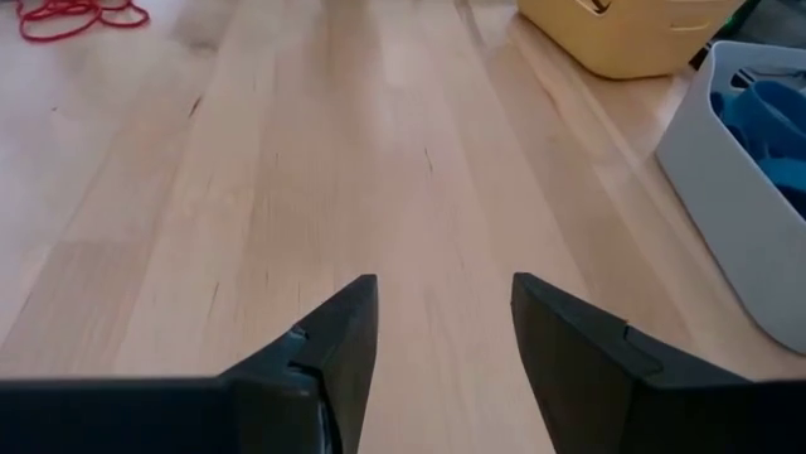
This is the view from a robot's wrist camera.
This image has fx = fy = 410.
If you push the yellow basket at <636, 39> toward the centre of the photo, on which side of it are you, right or left? right
Turning the image 90 degrees counterclockwise, in which half would the grey basket at <751, 226> land, bottom or top? top
Relative to the grey basket at <751, 226>, is steering to the left a move away from or toward it? away from
